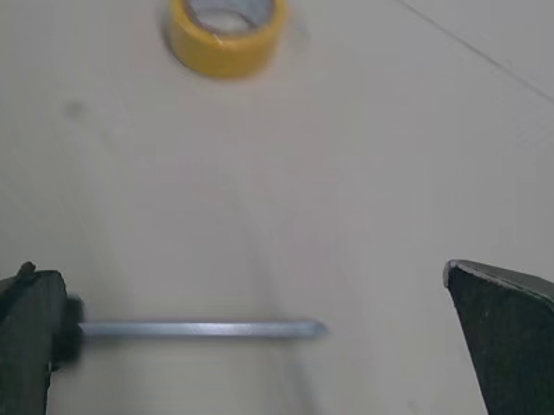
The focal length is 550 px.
In camera coordinates, pixel <279, 184> has a depth of 186 mm.
Pixel <198, 380> lies at roughly 145 mm from the camera.
The actual distance between pixel <531, 355> and pixel <99, 210> is close to 127 mm.
Pixel <531, 355> appears at a camera distance of 78 mm.
In the depth comparison of pixel <487, 305> and pixel <262, 375>, the closer one is pixel <487, 305>.
